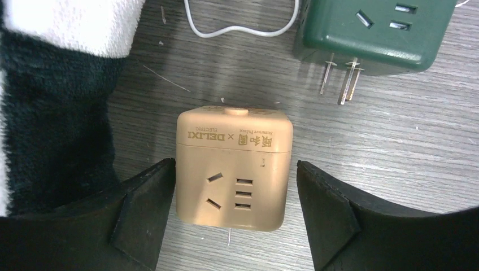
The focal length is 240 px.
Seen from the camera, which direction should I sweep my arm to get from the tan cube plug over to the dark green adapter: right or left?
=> right
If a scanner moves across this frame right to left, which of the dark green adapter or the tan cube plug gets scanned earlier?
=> the dark green adapter
